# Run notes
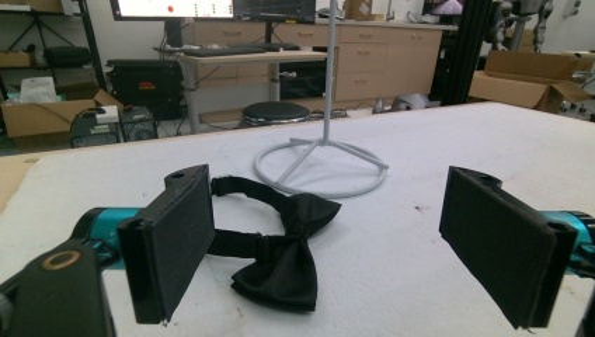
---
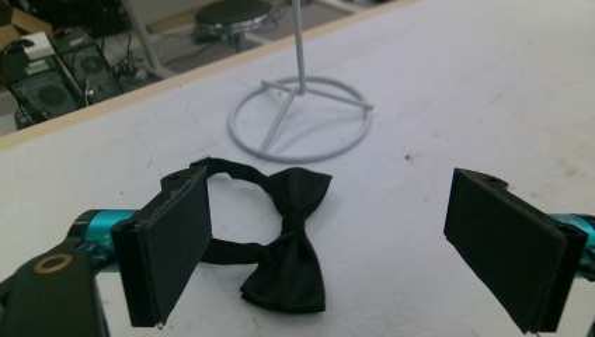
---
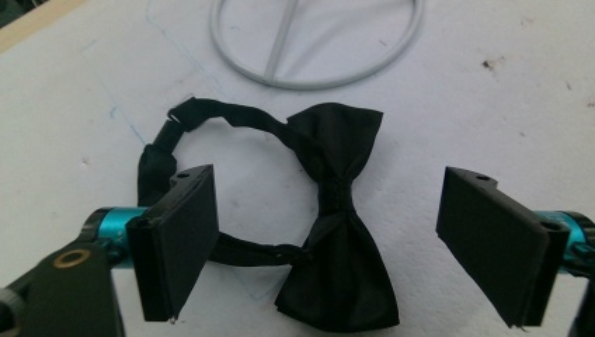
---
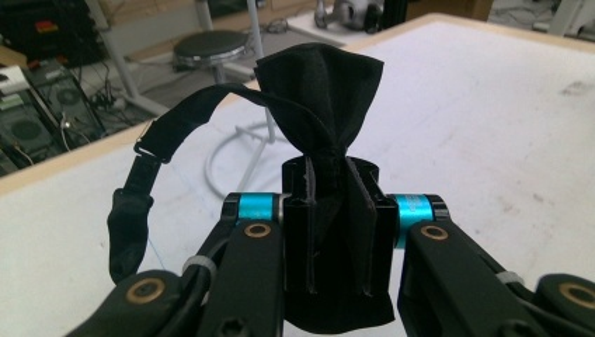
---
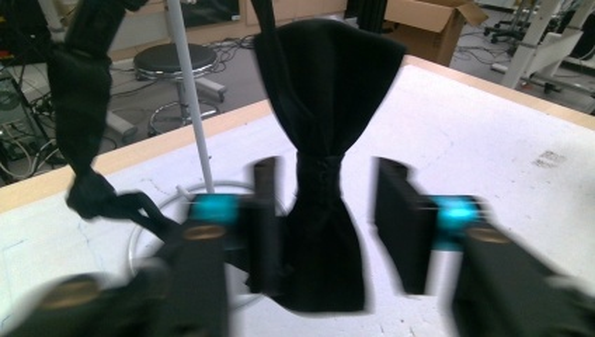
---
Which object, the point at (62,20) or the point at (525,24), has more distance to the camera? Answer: point at (525,24)
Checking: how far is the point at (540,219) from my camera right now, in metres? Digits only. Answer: 0.300
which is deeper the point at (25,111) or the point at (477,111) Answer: point at (25,111)
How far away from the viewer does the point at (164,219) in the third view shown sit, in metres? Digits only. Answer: 0.067
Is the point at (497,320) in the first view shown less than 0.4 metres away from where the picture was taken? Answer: yes
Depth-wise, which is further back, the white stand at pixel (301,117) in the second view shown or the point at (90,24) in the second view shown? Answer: point at (90,24) in the second view shown
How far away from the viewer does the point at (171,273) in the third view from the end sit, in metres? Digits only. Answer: 0.069
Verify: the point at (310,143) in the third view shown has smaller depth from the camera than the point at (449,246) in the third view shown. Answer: no
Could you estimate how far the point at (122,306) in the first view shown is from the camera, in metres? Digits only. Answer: 0.157
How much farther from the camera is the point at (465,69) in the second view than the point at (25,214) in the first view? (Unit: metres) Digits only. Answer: 0.113
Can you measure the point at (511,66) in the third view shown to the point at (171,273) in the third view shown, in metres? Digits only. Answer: 0.191
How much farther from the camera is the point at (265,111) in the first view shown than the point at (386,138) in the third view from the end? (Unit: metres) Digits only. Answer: 1.228
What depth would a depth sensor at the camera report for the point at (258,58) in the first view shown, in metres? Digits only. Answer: 1.504
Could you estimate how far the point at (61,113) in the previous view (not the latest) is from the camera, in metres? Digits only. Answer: 1.305
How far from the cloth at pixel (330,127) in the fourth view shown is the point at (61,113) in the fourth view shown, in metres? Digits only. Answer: 1.610
